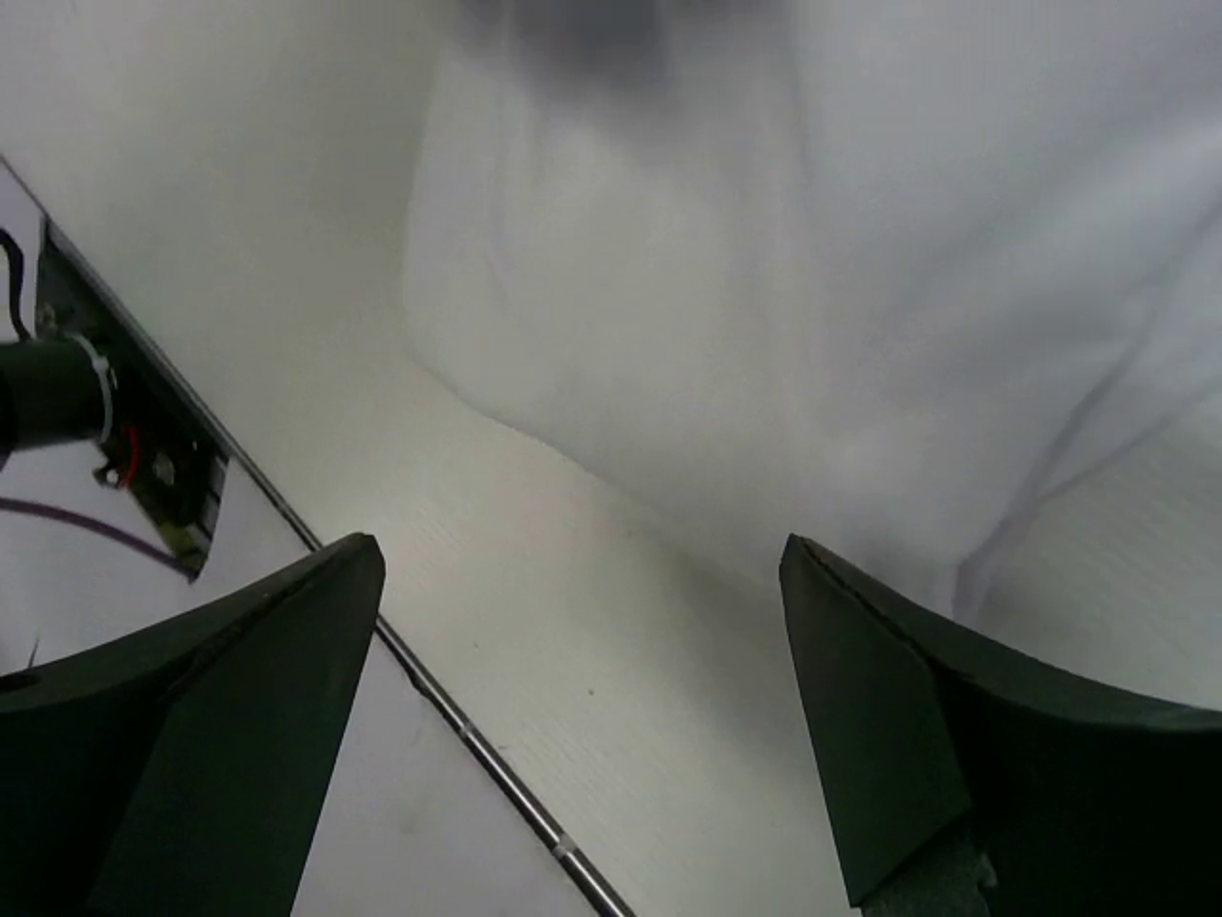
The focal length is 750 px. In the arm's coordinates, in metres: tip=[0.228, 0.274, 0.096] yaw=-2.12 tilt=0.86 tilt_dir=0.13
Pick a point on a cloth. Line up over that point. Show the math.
Cloth: pixel (842, 272)
Where the gripper would land: (769, 466)
Offset right in the image ≈ 0.018 m
Offset up in the image ≈ 0.055 m
Image right, in the arm's axes = (cos(yaw), sin(yaw)) = (cos(-2.12), sin(-2.12)) = (-0.522, -0.853)
Image up, in the arm's axes = (-sin(yaw), cos(yaw)) = (0.853, -0.522)
Move = offset right · image right + offset up · image up = 0.018 · (-0.522, -0.853) + 0.055 · (0.853, -0.522) = (0.038, -0.044) m
New position = tip + move = (0.228, 0.274) + (0.038, -0.044) = (0.266, 0.230) m
Length of the move = √(0.038² + (-0.044)²) = 0.058 m
Lined up to begin with (within 0.02 m)? 0.058 ≥ 0.02, so no
